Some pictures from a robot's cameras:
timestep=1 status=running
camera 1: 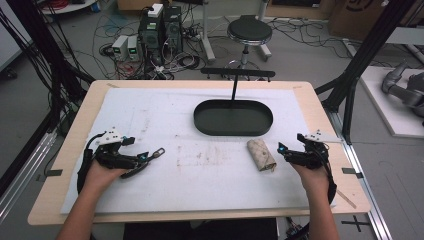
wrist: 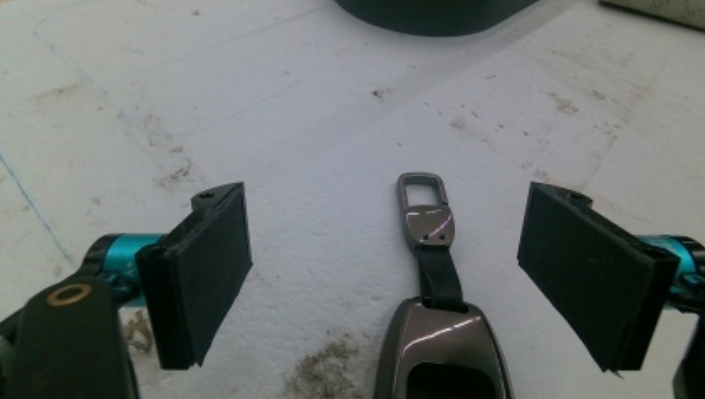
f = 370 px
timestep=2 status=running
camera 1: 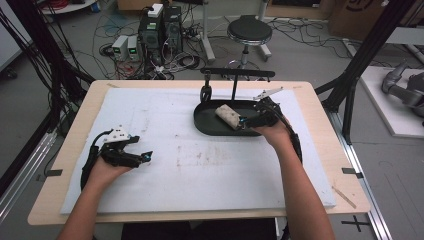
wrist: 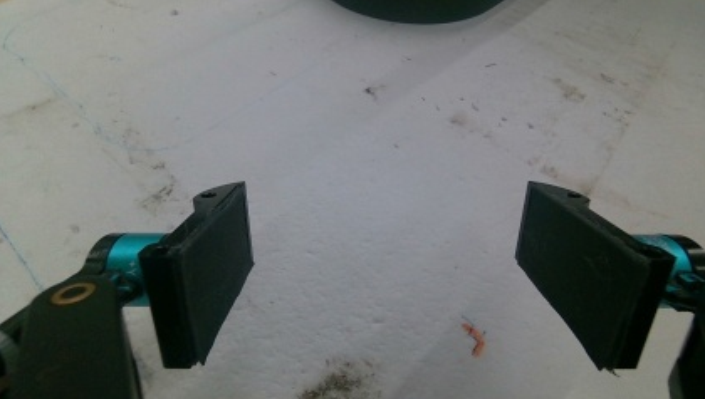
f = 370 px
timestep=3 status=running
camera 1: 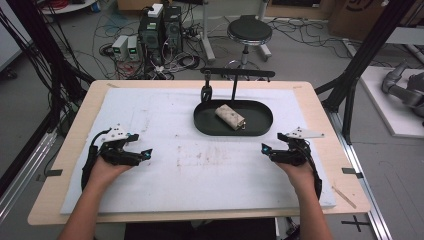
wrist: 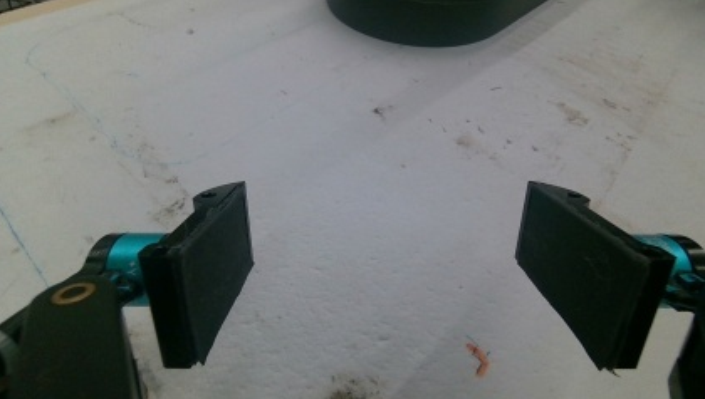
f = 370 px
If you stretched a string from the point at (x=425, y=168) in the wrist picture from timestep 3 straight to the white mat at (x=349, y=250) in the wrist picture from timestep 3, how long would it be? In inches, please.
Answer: 2.5 inches
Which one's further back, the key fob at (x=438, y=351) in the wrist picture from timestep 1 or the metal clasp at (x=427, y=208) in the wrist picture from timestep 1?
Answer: the metal clasp
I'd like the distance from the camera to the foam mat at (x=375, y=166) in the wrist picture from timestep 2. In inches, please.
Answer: 6.9 inches
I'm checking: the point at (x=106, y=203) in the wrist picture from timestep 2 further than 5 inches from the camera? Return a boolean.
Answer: true
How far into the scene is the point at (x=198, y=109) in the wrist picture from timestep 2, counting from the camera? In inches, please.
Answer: 7.6 inches
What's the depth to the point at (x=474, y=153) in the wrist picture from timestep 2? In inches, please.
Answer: 7.2 inches
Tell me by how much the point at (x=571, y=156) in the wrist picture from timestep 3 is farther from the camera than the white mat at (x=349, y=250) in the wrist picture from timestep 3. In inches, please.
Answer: 1.6 inches
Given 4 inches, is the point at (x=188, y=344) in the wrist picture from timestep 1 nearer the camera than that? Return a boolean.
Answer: true
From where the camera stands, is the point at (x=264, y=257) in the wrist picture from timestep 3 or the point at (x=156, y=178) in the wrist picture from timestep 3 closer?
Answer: the point at (x=264, y=257) in the wrist picture from timestep 3
